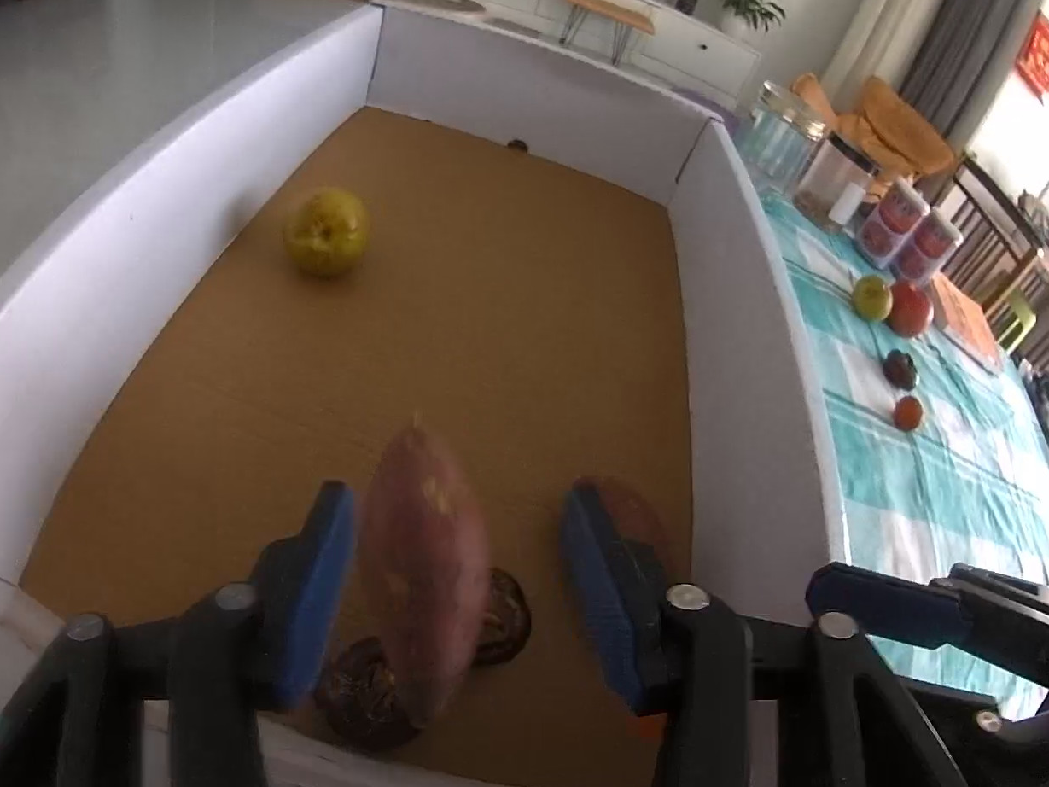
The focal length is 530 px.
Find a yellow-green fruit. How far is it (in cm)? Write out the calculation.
Pixel: (327, 230)
Edge pixels: (285, 237), (367, 230)
Size in the image = √((367 − 285)² + (237 − 230)²) = 82 px
True size ≈ 4.3 cm
Distance = focal length × true size / size in the image = 530 × 4.3 / 82 = 27.8 cm
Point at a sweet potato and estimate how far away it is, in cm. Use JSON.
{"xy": [429, 563], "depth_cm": 10.0}
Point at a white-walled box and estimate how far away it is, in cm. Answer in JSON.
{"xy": [745, 273], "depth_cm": 25.9}
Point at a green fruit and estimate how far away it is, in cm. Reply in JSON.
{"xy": [871, 294], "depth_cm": 41.2}
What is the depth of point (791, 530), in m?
0.160
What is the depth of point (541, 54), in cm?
36.1
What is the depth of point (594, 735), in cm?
17.0
